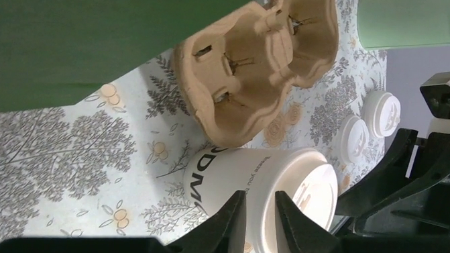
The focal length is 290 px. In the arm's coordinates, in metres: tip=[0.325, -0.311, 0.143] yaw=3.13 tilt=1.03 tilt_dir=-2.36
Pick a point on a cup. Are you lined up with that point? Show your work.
Cup: at (263, 172)
Going straight down, the gripper lands at: (139, 156)
Offset right in the picture ≈ 0.039 m
Offset up in the picture ≈ -0.004 m
Picture right, in the arm's axes = (cos(yaw), sin(yaw)) = (cos(3.13), sin(3.13)) = (-1.000, 0.012)
Picture up, in the arm's axes = (-sin(yaw), cos(yaw)) = (-0.012, -1.000)
Move = offset right × picture right + offset up × picture up = 0.039 × (-1.000, 0.012) + (-0.004) × (-0.012, -1.000) = (-0.039, 0.004) m
New position = tip + move = (0.325, -0.311) + (-0.039, 0.004) = (0.286, -0.307) m
Length of the move = √((-0.039)² + 0.004²) = 0.039 m
Lined up (within 0.02 m)? 0.039 ≥ 0.02, so no
